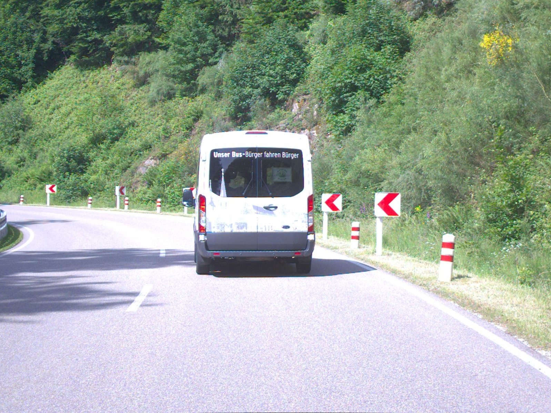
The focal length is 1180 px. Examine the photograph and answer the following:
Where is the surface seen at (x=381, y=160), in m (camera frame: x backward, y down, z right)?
(-42.85, -1.65, 3.84)

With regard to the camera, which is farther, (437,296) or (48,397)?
(437,296)

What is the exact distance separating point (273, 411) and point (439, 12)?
2344 inches

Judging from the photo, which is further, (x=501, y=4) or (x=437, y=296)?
(x=501, y=4)

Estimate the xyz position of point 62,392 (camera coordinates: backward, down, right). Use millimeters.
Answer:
(-8908, 1392, -1601)

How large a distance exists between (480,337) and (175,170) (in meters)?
56.8

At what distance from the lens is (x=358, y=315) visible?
1403 centimetres

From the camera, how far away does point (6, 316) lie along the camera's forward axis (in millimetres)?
14034

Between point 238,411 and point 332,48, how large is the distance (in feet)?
210

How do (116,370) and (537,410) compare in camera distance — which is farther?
(116,370)

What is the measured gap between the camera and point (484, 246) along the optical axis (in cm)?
2457

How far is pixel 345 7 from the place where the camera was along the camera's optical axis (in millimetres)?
74342

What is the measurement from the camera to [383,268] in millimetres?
21614

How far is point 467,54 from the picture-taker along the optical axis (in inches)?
1852

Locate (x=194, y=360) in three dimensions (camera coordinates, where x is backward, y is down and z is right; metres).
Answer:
(-10.43, 1.35, -0.72)

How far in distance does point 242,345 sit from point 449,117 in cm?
2670

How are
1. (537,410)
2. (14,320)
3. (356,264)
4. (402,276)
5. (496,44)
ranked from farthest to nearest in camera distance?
(496,44)
(356,264)
(402,276)
(14,320)
(537,410)

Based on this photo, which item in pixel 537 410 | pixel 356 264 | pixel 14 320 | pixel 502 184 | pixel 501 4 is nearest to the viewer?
pixel 537 410

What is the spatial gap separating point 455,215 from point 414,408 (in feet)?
71.7

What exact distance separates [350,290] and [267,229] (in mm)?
2353

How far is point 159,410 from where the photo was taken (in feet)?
26.7

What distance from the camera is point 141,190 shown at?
77023 millimetres

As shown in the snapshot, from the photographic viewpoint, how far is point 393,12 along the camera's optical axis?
207ft
